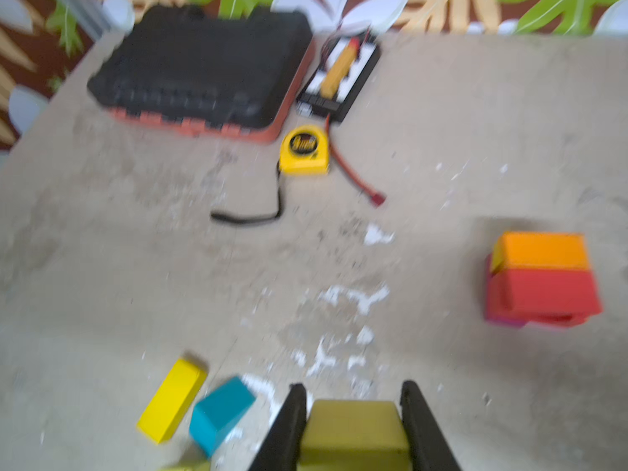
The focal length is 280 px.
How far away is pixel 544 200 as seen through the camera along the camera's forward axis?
0.895 ft

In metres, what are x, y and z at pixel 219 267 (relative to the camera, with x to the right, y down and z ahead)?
(-0.101, 0.034, 0.325)

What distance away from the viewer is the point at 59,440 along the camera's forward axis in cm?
28.7

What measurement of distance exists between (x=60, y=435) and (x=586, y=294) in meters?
0.458

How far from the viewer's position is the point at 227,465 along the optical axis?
0.802 feet

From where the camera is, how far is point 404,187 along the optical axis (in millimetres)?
315

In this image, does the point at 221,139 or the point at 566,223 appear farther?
the point at 221,139

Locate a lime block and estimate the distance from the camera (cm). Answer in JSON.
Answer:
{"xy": [353, 442], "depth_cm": 6.9}

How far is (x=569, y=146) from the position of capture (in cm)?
29.2

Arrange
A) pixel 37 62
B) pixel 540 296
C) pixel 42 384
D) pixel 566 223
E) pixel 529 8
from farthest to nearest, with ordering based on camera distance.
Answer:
pixel 37 62
pixel 529 8
pixel 42 384
pixel 566 223
pixel 540 296

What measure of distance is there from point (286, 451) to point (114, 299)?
33.9 centimetres

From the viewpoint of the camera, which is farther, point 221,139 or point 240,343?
point 221,139

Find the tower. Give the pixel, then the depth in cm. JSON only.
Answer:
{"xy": [541, 277], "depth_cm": 19.1}

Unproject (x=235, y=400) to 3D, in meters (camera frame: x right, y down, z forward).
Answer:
(-0.066, 0.135, 0.255)

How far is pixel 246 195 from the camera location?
1.176 feet

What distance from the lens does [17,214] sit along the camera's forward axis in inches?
16.75

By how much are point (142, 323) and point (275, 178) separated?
20.4 centimetres

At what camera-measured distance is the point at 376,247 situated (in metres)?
0.294

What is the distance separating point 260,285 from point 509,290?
22.9 centimetres
